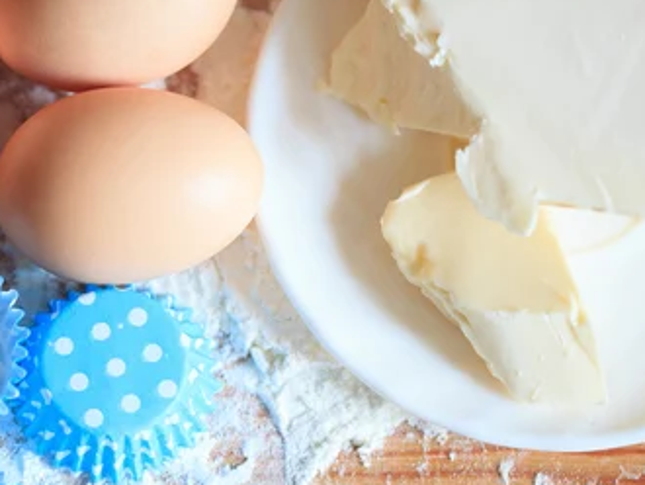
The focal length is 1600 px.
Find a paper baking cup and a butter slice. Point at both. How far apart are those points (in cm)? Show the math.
Paper baking cup: pixel (114, 384), depth ~ 35.9 cm
Butter slice: pixel (499, 292), depth ~ 35.2 cm
Gap across the image ~ 8.8 cm
Depth gap = 35.9 - 35.2 = 0.7 cm
Straight-line distance = sqrt(gap across the image**2 + depth gap**2) = sqrt(8.8**2 + 0.7**2) = 8.8 cm
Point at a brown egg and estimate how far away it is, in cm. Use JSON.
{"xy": [126, 184], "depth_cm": 33.4}
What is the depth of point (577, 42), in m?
0.350
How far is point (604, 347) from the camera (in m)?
0.365
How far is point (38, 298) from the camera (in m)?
0.375
